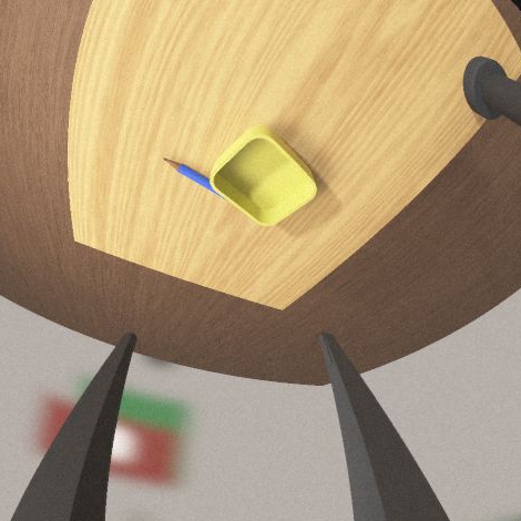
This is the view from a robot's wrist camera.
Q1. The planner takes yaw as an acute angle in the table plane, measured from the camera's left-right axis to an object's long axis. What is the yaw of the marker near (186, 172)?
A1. 40 deg.

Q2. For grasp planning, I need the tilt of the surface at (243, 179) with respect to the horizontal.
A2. 0 deg.

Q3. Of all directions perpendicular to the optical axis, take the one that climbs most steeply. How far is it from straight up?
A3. 41 deg.

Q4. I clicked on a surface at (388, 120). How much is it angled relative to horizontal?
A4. 0 deg.

